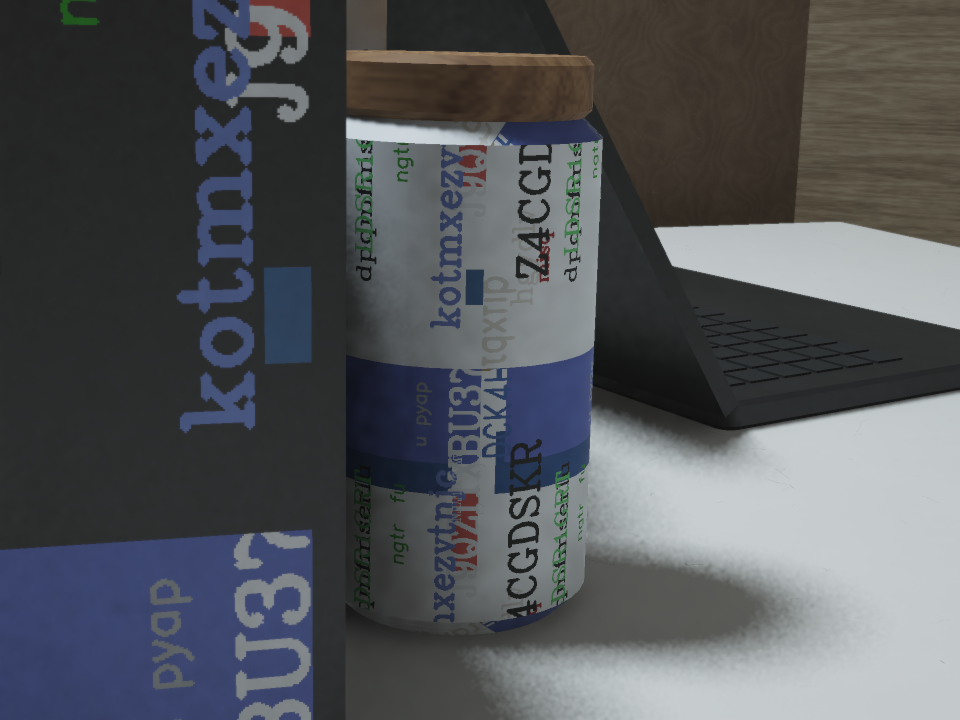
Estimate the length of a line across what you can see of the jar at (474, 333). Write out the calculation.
Actual size ~ 14.3 cm
Opposite edges: (474, 52), (474, 634)
Size in the image = 634 - 52 = 582 px
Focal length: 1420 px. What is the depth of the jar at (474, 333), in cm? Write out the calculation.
Depth = focal length * actual size / size in the image = 1420 * 14.3 / 582 = 34.9 cm
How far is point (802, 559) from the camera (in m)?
0.42
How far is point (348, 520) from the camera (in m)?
0.36
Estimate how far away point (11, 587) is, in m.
0.23
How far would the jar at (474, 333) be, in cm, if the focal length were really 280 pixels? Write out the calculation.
Depth = focal length * actual size / size in the image = 280 * 14.3 / 582 = 6.9 cm
